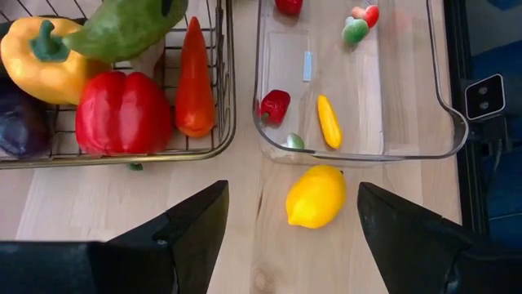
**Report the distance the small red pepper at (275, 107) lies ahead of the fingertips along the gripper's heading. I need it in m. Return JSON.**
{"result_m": 0.183}

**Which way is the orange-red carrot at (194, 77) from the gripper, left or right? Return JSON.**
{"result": "left"}

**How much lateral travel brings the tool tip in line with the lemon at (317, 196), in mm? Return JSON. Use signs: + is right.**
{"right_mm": 41}

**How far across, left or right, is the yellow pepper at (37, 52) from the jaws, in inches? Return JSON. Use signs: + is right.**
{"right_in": -8.1}

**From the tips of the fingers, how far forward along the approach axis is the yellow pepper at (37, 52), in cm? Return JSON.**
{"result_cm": 14.4}

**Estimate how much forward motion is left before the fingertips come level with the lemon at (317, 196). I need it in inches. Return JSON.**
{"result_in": 4.9}

